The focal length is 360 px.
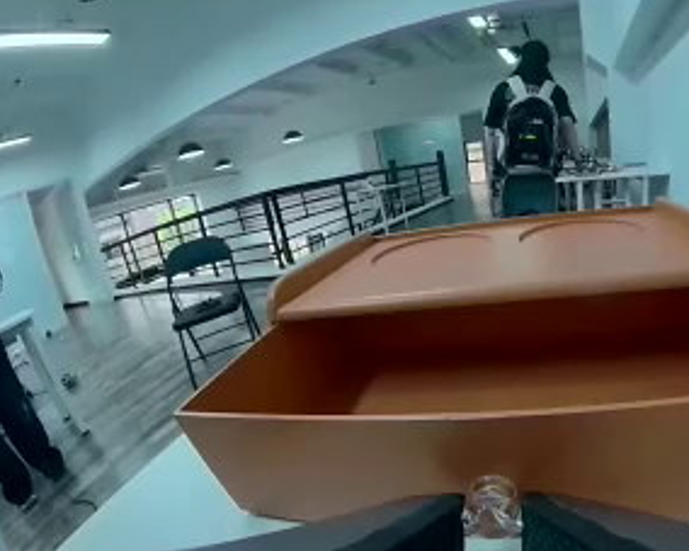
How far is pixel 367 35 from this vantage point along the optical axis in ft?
9.872

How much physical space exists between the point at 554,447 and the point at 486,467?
0.077 feet

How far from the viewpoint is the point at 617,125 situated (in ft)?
6.907

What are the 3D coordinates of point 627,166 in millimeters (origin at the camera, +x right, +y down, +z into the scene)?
(1829, -827, 1976)

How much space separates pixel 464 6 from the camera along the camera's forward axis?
247.8 centimetres

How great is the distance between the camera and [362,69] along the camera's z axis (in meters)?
4.444

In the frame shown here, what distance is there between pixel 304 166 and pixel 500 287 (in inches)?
205.08

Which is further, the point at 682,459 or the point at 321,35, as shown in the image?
the point at 321,35

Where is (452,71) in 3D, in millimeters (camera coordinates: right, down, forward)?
(1151, -2554, 4230)

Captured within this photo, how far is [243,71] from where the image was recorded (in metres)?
3.860

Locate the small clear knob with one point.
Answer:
(491,506)

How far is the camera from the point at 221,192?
595.4 centimetres

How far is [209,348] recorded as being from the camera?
282.3 centimetres

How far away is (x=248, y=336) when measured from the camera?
2811 millimetres

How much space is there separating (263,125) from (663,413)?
5689 mm

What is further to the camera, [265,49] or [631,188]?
[265,49]

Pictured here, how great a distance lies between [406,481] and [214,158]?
6302mm

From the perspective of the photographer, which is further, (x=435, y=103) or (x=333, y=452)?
(x=435, y=103)
